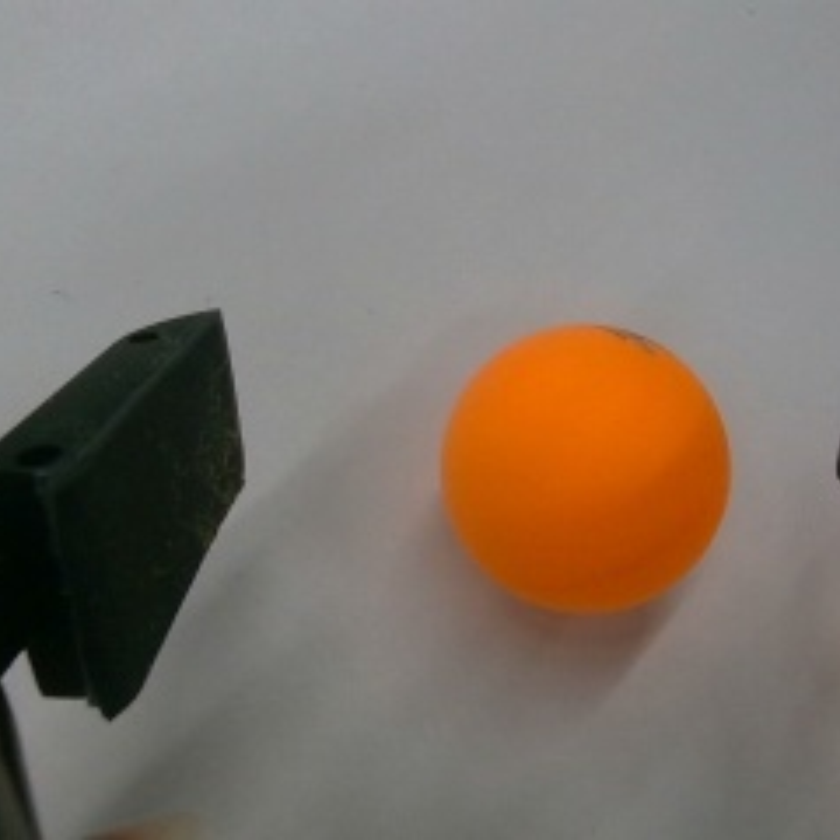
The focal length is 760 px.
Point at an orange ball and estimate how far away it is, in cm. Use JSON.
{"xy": [586, 467], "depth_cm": 8.9}
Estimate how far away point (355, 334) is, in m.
0.133
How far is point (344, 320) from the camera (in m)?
0.133
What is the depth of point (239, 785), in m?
0.101
